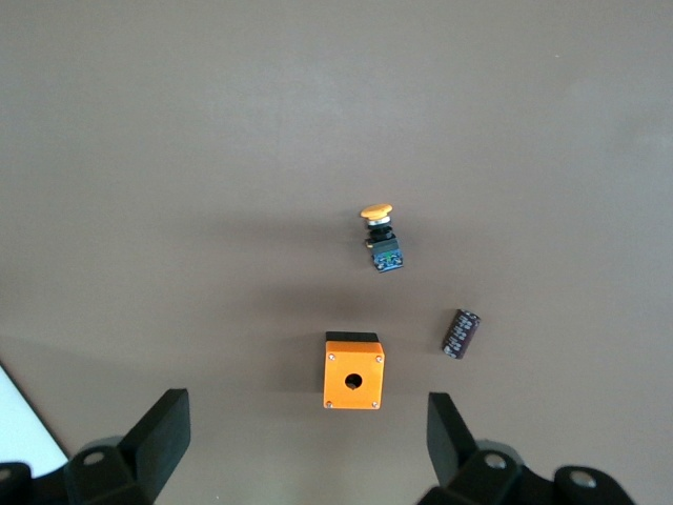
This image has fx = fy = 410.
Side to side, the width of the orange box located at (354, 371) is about 73mm.
